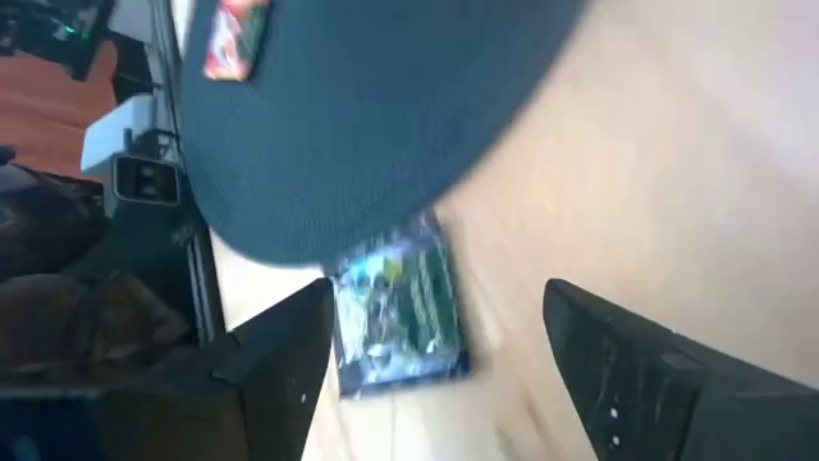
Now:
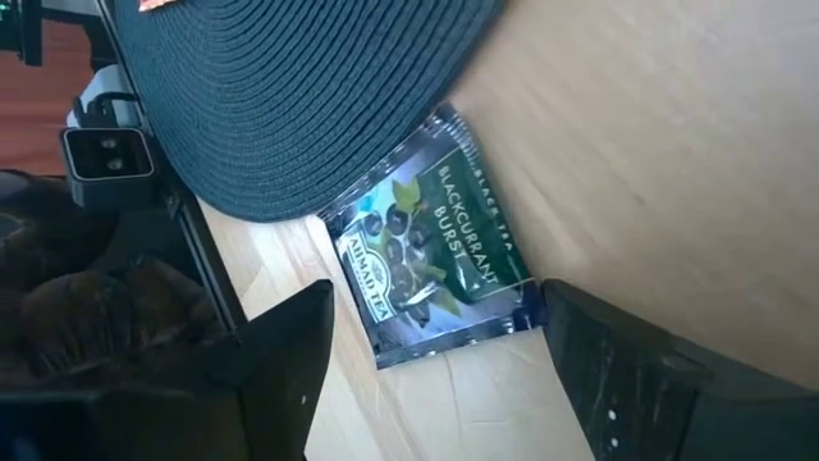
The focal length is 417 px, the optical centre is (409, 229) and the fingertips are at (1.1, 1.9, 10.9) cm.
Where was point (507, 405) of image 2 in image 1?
[431, 438]
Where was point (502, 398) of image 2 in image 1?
[428, 432]
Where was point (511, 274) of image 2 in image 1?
[453, 341]
